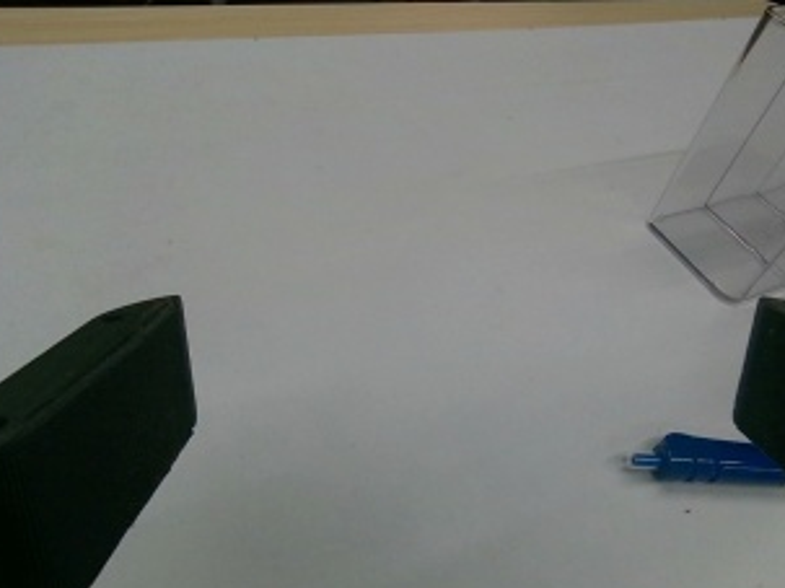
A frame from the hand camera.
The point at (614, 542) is 0 millimetres above the table.
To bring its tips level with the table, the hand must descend 77 millimetres.
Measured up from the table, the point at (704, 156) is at 45 millimetres.
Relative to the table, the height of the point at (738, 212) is 35 millimetres.
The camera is 166 millimetres above the table.
